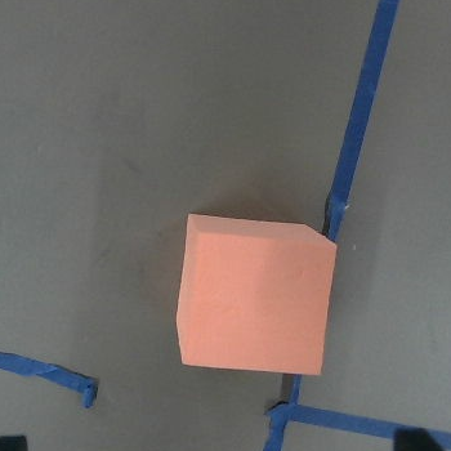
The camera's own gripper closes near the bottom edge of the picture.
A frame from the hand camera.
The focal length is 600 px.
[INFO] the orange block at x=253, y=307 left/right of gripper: Right
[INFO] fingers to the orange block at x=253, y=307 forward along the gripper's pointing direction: 100 mm
